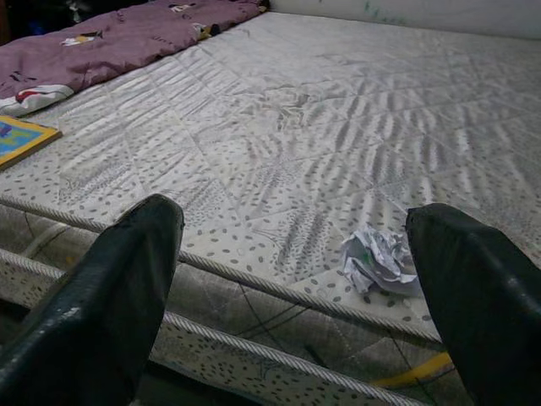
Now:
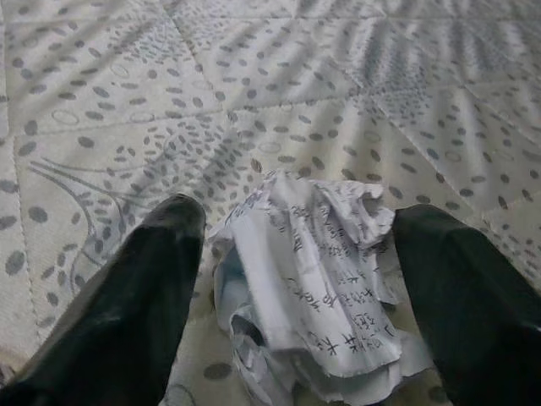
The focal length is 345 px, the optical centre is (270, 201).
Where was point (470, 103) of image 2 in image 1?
[430, 184]
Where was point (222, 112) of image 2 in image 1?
[312, 204]
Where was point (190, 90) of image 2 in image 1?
[297, 196]
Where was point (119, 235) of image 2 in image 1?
[288, 250]
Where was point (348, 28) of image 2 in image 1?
[363, 153]
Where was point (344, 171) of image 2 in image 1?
[367, 222]
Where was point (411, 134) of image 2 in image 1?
[398, 204]
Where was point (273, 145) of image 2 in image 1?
[336, 214]
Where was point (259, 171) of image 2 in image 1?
[331, 225]
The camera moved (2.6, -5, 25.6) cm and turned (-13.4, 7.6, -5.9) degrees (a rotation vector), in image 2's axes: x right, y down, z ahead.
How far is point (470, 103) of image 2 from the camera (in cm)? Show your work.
Same point in image 1: (430, 184)
Lens distortion: small
Corrected for the turn = (430, 184) rotated by (13.4, -7.6, 5.9) degrees = (386, 118)
Parallax in x = 386 - 470 = -84 px
Pixels from centre = 386 - 270 = 116 px
Depth = (focal length × move right - pixels from centre × move ahead) / parallax = (345 × 2.6 - 116 × 25.6) / (-84) = (897 - 2969.6) / (-84) = -2072.6 / (-84) = 24.7 cm
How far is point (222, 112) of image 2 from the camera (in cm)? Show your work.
Same point in image 1: (312, 204)
Lens distortion: small
Corrected for the turn = (312, 204) rotated by (13.4, -7.6, 5.9) degrees = (270, 124)
Parallax in x = 270 - 222 = 48 px
Pixels from centre = 270 - 270 = 0 px
Depth = (focal length × move right - pixels from centre × move ahead) / parallax = (345 × 2.6 - 0 × 25.6) / 48 = (897 - 0) / 48 = 897 / 48 = 18.7 cm
